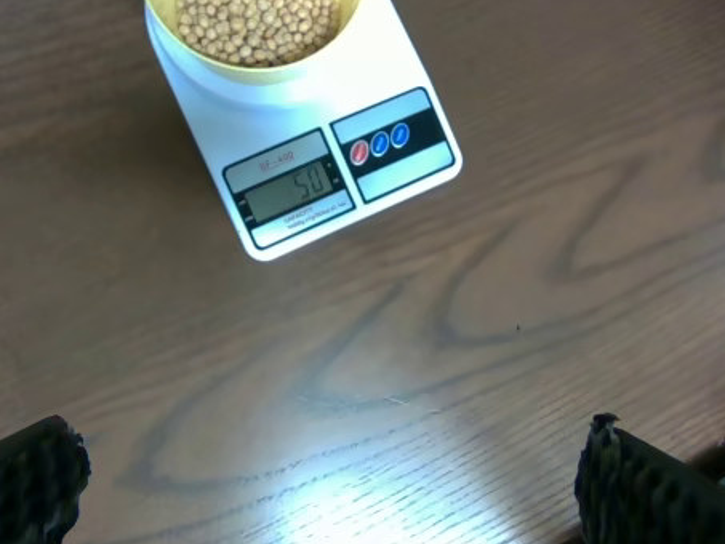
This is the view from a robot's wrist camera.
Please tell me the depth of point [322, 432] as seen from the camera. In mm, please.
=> 325 mm or so.
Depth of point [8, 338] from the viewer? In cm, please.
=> That's 30.2 cm.
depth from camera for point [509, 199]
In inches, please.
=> Roughly 14.2 in.
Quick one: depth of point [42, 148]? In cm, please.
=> I'd say 31.7 cm.
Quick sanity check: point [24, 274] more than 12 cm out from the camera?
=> Yes.
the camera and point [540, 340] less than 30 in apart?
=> Yes.
